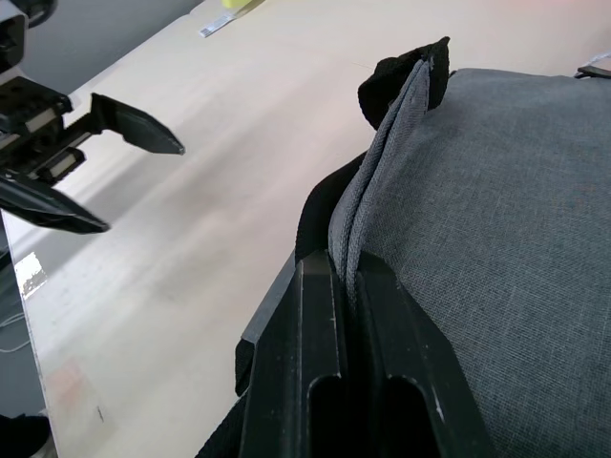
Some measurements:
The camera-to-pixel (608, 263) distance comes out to 3.7 inches.
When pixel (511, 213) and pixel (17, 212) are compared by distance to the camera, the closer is pixel (511, 213).
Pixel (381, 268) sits 3.1 inches from the camera.
